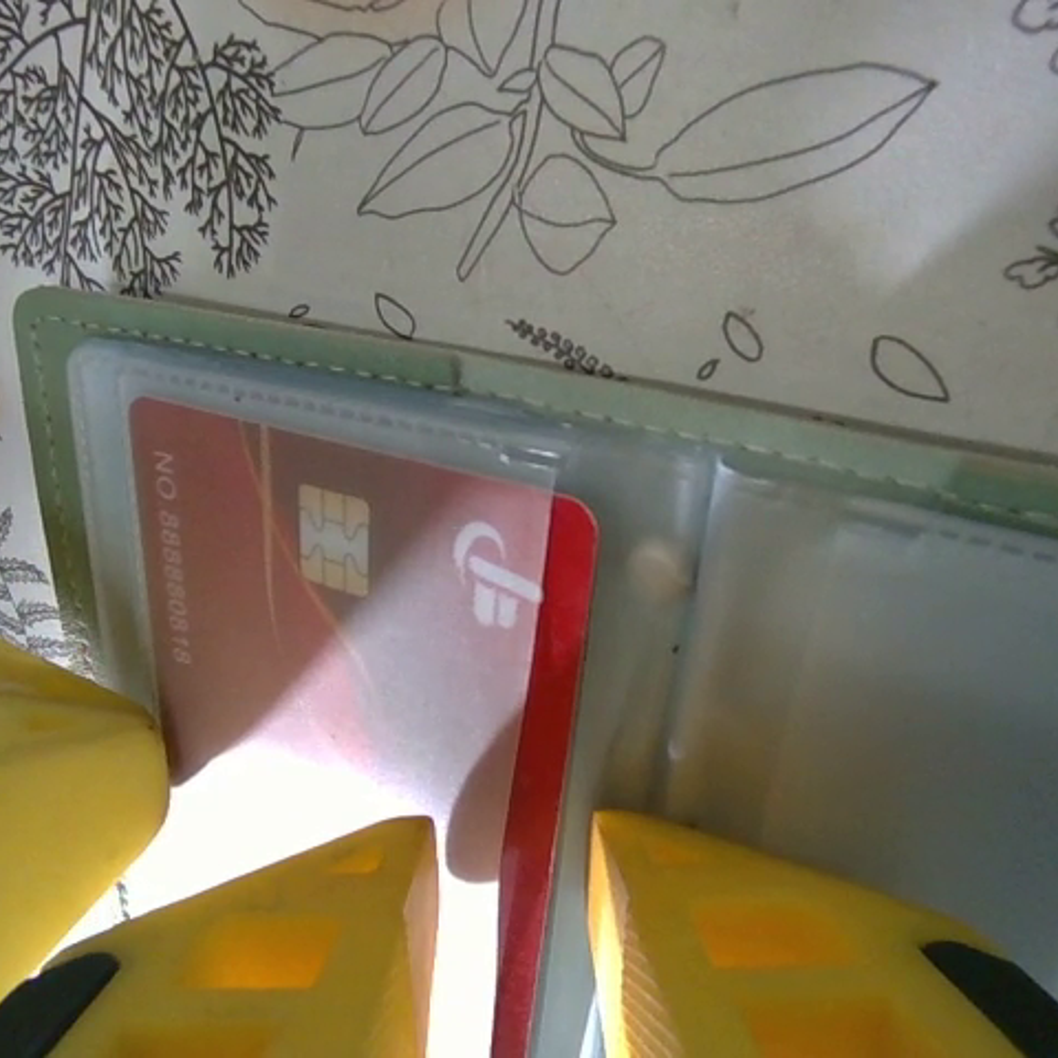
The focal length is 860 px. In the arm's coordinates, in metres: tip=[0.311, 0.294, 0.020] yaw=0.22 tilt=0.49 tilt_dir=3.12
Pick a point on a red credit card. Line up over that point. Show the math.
Red credit card: pixel (347, 594)
Going straight down, the gripper lands at: (522, 850)
Error right in the image: about -0.019 m
Error up in the image: about 0.028 m
Image right, in the arm's axes = (cos(yaw), sin(yaw)) = (cos(0.22), sin(0.22)) = (0.976, 0.218)
Image up, in the arm's axes = (-sin(yaw), cos(yaw)) = (-0.218, 0.976)
Move = error right * image right + error up * image up = -0.019 * (0.976, 0.218) + 0.028 * (-0.218, 0.976) = (-0.025, 0.023) m
Goal = tip + move = (0.311, 0.294) + (-0.025, 0.023) = (0.286, 0.317) m
Distance to move = sqrt((-0.025)^2 + 0.023^2) = 0.034 m
Lined up already (within 0.02 m)? 0.034 >= 0.02, so no
